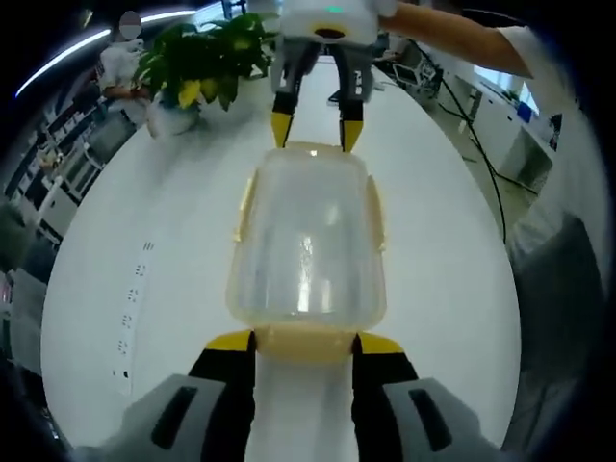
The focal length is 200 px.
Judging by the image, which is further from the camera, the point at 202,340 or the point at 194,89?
the point at 194,89

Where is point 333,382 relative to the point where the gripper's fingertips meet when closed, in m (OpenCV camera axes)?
(0.030, 0.090, 0.036)

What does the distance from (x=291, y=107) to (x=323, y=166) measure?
7.2cm

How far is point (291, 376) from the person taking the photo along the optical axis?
6.54 inches

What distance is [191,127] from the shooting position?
46.3 cm

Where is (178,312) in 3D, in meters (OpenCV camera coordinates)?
(-0.156, 0.091, 0.203)

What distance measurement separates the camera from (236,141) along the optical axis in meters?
0.382

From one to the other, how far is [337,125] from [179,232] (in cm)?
37.3

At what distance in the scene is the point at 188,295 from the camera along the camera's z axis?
0.215 meters

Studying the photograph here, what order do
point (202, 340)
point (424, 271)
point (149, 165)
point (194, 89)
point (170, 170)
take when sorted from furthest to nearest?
1. point (149, 165)
2. point (170, 170)
3. point (194, 89)
4. point (424, 271)
5. point (202, 340)

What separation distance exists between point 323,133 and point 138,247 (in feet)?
1.350

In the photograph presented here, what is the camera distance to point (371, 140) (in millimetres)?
355

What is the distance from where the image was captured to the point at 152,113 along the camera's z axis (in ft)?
1.219

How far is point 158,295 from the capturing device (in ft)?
0.704

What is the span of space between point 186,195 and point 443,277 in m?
0.411

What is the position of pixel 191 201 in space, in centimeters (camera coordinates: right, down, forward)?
(-19.1, -6.1, 29.8)

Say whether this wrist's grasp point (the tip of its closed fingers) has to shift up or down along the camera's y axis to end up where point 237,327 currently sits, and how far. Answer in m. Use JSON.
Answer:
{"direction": "down", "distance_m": 0.046}

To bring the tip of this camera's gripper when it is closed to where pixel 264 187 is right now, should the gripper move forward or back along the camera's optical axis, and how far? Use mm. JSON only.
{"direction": "forward", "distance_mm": 68}

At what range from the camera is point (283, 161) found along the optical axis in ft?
0.682

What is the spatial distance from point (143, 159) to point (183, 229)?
15.50 inches

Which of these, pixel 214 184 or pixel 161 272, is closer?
pixel 161 272

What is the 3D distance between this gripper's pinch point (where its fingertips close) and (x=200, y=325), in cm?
14.6

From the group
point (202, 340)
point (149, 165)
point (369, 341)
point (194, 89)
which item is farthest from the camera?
point (149, 165)

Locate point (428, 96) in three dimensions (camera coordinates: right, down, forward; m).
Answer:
(2.014, -2.305, 2.236)

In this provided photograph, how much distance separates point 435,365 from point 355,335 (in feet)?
0.478

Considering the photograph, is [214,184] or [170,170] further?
[170,170]

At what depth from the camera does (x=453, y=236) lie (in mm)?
234
